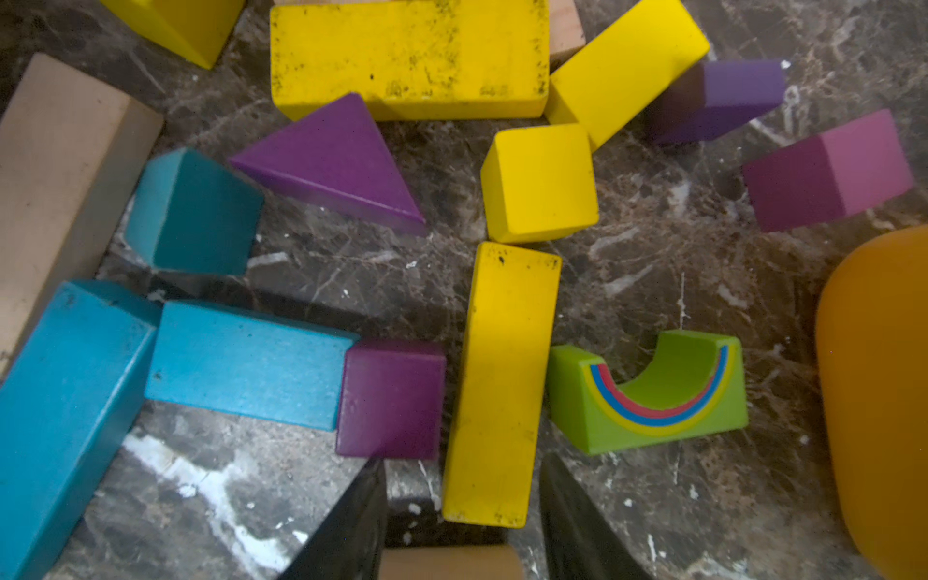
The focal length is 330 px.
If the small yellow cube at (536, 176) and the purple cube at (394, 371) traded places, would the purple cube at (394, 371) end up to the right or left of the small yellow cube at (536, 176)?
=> Right.
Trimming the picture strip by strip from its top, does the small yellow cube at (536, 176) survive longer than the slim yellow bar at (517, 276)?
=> No.
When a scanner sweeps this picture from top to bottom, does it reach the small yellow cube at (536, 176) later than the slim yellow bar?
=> No.
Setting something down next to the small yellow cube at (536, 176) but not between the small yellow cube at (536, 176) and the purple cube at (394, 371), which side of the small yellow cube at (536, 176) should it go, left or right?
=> Right.
